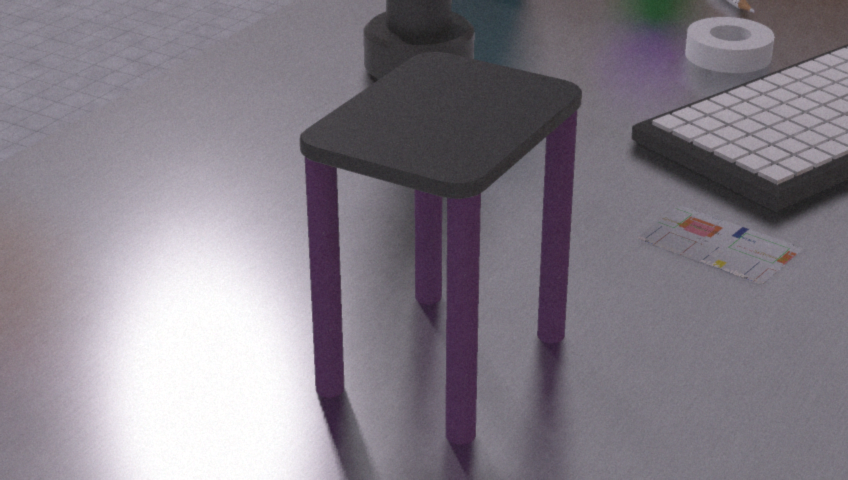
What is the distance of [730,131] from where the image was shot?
39.46 inches

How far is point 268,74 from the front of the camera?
1.126 metres

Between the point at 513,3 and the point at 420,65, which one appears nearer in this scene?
the point at 420,65

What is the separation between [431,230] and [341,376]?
10.5 cm

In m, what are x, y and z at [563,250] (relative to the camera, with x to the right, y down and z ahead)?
(0.074, 0.006, 0.785)

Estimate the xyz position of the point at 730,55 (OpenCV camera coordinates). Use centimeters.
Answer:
(23.2, -14.0, 112.1)

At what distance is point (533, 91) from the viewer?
2.442 feet

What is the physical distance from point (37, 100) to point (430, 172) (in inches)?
96.39

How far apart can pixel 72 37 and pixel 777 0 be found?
2284 millimetres

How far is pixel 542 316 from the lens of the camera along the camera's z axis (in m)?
0.808

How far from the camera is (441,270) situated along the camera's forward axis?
0.843 metres

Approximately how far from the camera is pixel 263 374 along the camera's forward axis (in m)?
0.789

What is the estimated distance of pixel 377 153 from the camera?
0.685m

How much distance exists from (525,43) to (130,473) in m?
0.578

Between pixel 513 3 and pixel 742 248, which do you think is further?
pixel 513 3

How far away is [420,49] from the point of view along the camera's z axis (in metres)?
1.085

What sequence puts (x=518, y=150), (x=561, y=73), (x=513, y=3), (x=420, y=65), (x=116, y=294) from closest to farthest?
(x=518, y=150)
(x=420, y=65)
(x=116, y=294)
(x=561, y=73)
(x=513, y=3)

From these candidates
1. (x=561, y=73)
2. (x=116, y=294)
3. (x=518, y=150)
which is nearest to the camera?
(x=518, y=150)

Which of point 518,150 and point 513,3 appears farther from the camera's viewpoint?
point 513,3

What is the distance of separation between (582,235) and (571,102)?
0.194 meters

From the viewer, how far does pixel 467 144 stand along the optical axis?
693 mm

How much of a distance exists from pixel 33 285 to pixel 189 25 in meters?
2.520

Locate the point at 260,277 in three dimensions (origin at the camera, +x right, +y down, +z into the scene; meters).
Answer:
(-0.097, 0.022, 0.874)
